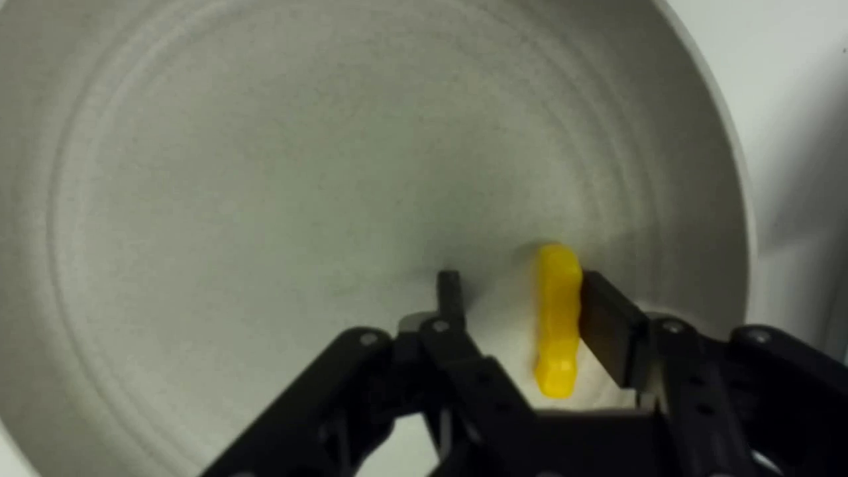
### Locate the whitish plate with one point.
x=298, y=165

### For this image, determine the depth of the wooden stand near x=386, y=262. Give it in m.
I don't see any wooden stand in this image.

